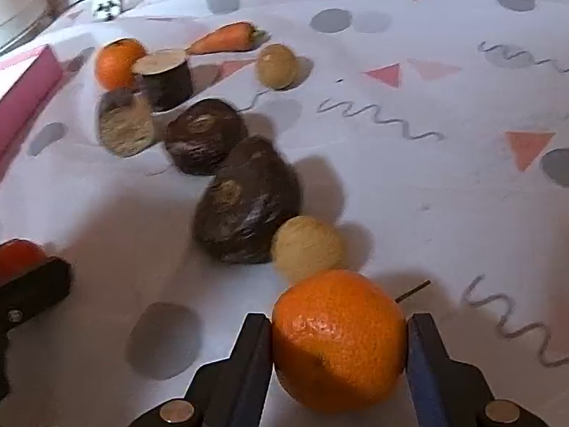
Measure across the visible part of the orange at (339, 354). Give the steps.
Real span ≈ 3.9 cm
Endpoints: (339, 269), (339, 411)
Span in the image = 411 - 269 = 142 px
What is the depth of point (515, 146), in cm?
20.1
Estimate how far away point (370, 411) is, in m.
0.13
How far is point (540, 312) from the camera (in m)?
0.14
